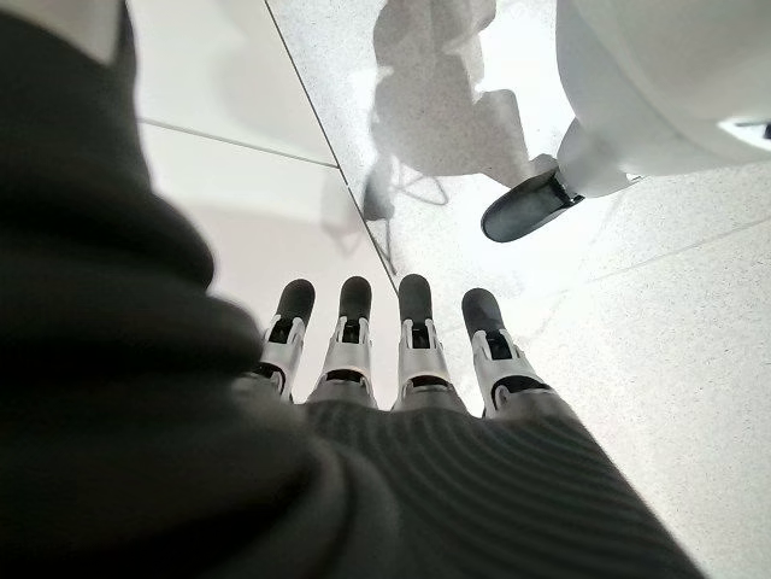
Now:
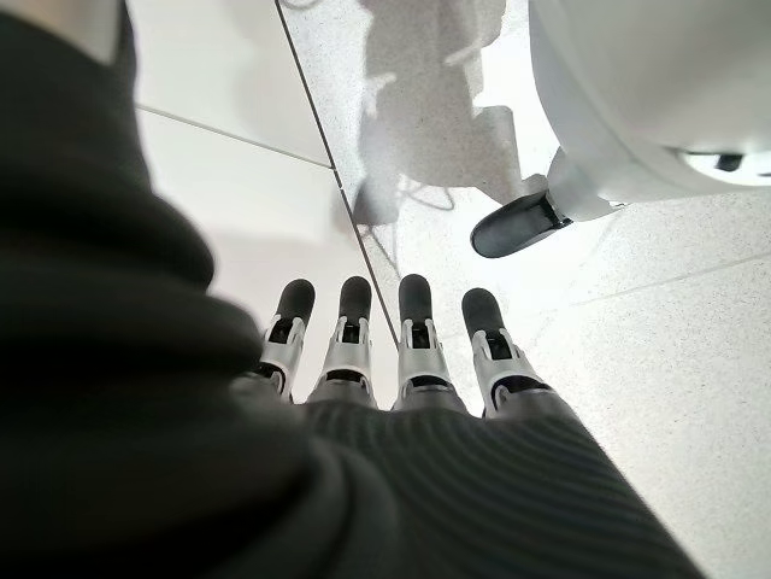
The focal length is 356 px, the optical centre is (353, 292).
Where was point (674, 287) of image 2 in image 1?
[689, 255]
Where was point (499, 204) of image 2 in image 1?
[506, 187]
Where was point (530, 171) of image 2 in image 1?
[536, 152]
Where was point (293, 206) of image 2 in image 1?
[305, 209]
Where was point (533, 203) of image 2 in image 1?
[542, 183]
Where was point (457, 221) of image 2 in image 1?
[465, 208]
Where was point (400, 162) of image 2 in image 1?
[403, 154]
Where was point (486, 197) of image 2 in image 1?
[492, 181]
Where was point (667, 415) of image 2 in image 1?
[693, 383]
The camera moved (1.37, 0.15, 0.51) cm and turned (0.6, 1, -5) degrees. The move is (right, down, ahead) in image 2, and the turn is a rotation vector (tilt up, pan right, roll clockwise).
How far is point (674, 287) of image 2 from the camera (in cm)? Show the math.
In image 1: (689, 255)
Lens distortion: small
With the camera's turn undone = (689, 255) rotated by (-0.6, -1, 5) degrees = (679, 288)
Shift in x = 679 - 674 = 5 px, too small to triangulate
Depth ≈ 46.8 cm
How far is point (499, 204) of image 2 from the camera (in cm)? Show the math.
In image 1: (506, 187)
Lens distortion: small
With the camera's turn undone = (506, 187) rotated by (-0.6, -1, 5) degrees = (507, 205)
Shift in x = 507 - 499 = 8 px, too small to triangulate
Depth ≈ 51.3 cm
